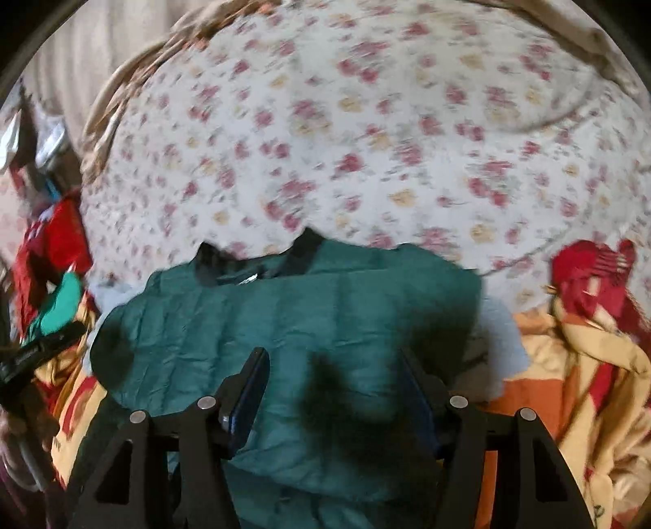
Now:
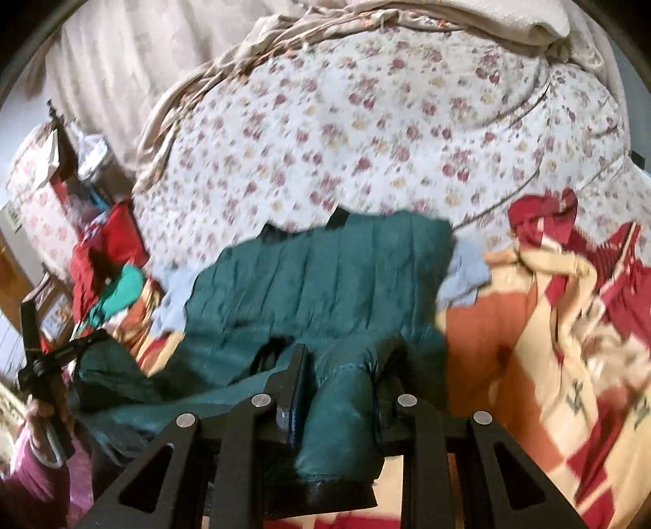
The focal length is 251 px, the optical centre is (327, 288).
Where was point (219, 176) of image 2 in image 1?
[158, 171]
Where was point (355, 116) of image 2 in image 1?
[346, 91]
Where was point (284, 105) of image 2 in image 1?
[246, 74]
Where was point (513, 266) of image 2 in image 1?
[548, 336]
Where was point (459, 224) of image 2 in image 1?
[488, 272]
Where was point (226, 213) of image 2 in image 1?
[163, 221]
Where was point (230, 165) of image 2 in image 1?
[170, 156]
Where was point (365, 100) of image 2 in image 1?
[363, 70]
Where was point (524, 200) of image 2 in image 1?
[577, 248]
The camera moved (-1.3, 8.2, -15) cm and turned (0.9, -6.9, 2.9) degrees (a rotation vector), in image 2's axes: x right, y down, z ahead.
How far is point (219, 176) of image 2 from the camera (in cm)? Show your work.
Match in image 1: (158, 171)
Lens distortion: too large to triangulate
Depth by eye: about 54.8 cm
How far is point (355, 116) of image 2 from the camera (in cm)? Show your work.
Match in image 1: (346, 91)
Lens distortion: too large to triangulate
Depth by eye: about 39.6 cm
